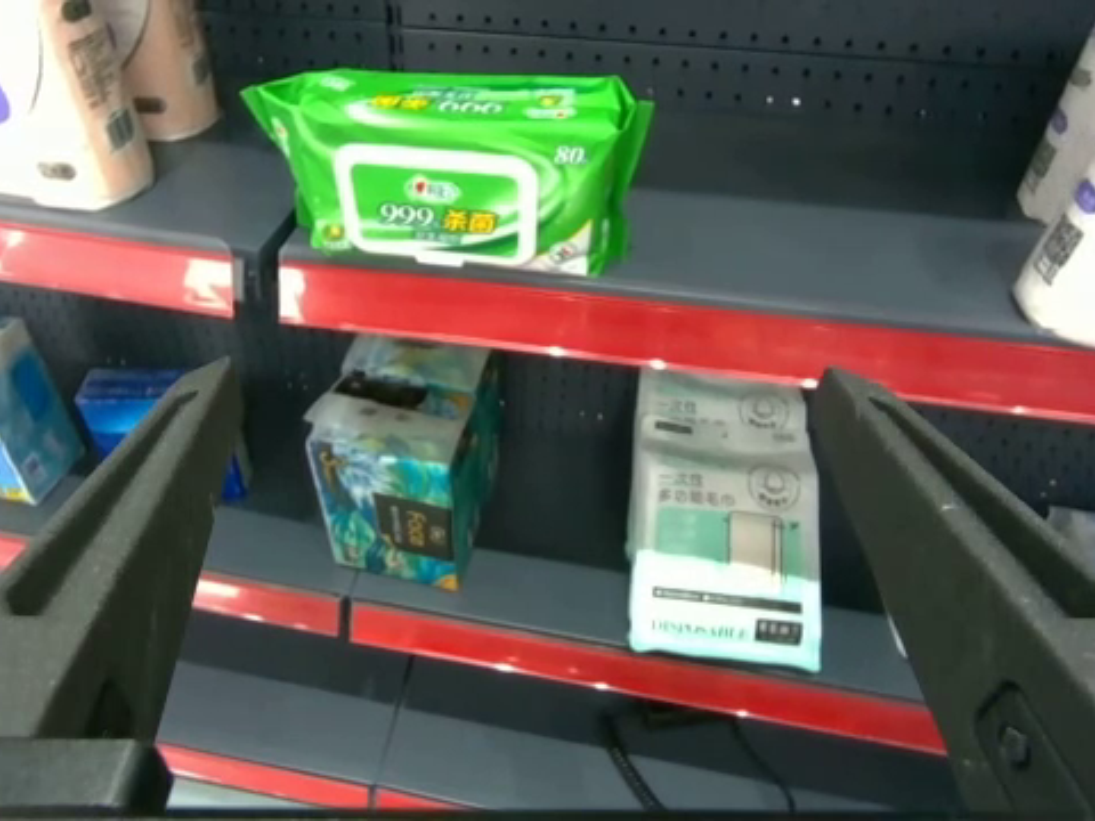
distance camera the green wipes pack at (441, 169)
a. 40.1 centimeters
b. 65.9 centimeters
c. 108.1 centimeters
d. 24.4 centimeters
a
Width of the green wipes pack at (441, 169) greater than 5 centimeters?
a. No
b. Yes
b
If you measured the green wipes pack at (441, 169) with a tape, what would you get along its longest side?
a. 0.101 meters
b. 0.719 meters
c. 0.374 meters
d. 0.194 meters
d
